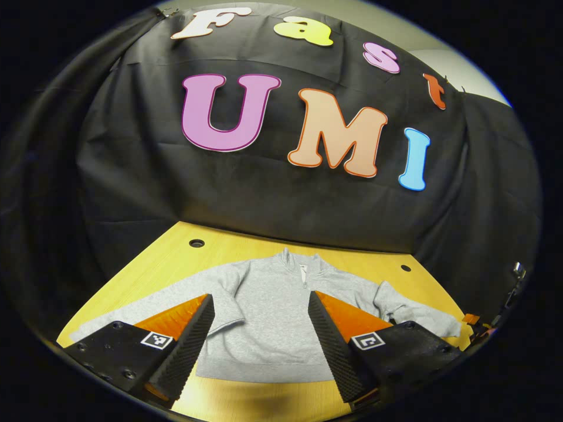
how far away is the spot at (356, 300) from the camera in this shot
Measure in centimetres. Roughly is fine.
42
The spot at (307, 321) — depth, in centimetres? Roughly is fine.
35
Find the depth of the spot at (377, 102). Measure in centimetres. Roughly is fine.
49
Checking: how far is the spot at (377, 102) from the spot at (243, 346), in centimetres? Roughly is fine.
85
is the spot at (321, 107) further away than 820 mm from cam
no
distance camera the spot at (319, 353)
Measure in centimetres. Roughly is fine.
27
